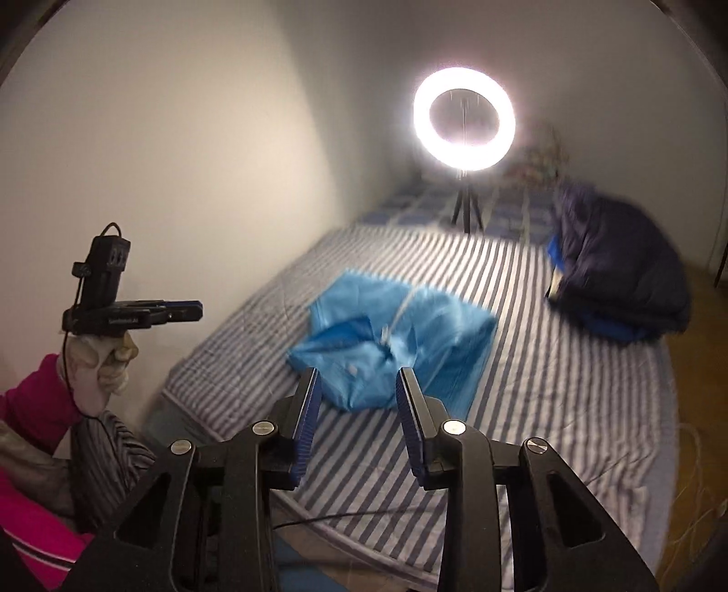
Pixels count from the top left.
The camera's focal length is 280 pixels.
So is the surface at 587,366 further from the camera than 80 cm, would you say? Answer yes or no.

no

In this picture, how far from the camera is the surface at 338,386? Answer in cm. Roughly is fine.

approximately 40 cm

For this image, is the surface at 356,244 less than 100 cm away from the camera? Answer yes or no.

yes

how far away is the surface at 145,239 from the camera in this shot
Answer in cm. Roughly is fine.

approximately 47 cm

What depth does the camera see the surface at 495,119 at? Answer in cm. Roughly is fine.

approximately 51 cm

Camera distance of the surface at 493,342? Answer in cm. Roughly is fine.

approximately 44 cm

